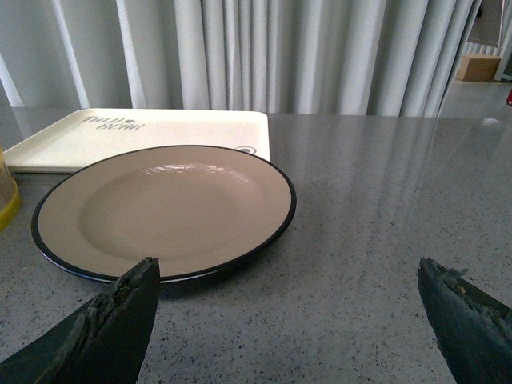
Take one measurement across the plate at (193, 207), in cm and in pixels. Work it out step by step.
Physical size ≈ 21.1 cm
Opposite edges: (34, 214), (293, 214)
Apparent size = 293 - 34 = 259 px
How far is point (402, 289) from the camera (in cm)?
26.3
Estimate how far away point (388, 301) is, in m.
0.251
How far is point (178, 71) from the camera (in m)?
0.690
